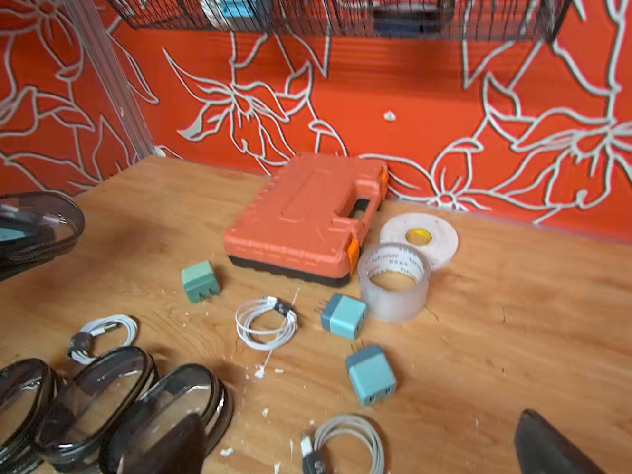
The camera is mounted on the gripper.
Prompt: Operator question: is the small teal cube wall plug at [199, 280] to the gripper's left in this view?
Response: yes

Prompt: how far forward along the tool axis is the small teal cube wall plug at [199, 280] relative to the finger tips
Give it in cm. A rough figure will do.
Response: roughly 30 centimeters

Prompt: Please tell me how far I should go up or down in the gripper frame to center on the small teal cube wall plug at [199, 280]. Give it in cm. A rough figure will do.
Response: down: 14 centimeters

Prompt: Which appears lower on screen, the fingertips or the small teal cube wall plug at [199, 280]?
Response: the fingertips

